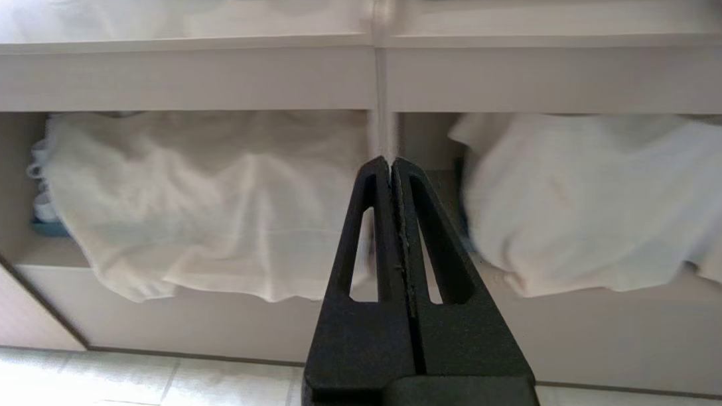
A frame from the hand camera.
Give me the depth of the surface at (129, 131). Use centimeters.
~90.2 cm
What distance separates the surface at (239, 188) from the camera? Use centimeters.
~81.2 cm
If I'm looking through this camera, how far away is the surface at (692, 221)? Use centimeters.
~73.8 cm
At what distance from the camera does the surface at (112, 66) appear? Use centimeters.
~55.0 cm
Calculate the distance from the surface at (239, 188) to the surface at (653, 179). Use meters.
~0.713 m
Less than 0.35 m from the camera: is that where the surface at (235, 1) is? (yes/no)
no
